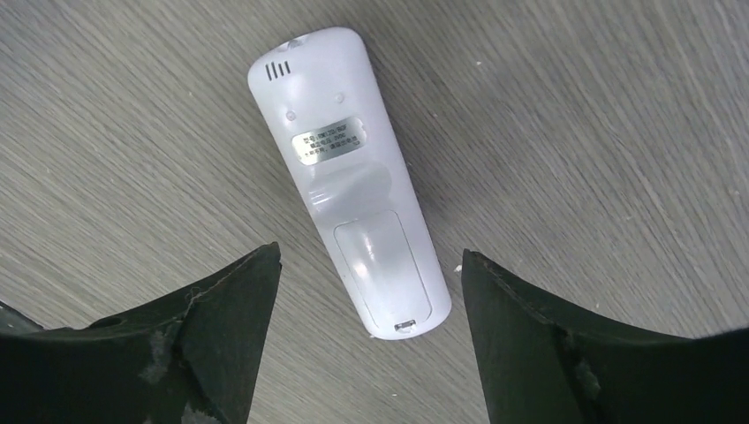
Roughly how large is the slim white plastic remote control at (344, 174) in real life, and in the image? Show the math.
Actual size ≈ 13.7 cm
Opposite edges: (297, 38), (401, 338)
Size in the image = sqrt((401 - 297)^2 + (338 - 38)^2) = 318 px
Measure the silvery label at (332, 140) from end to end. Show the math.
Actual size ≈ 2.6 cm
Opposite edges: (296, 153), (363, 130)
Size in the image = sqrt((363 - 296)^2 + (153 - 130)^2) = 71 px
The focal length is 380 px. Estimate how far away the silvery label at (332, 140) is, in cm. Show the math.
Depth = focal length * actual size / size in the image = 380 * 2.6 / 71 = 13.9 cm
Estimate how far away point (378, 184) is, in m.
0.150
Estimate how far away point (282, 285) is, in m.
0.194
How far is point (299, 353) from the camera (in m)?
0.215
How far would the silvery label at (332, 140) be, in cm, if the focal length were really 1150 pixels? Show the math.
Depth = focal length * actual size / size in the image = 1150 * 2.6 / 71 = 42.1 cm
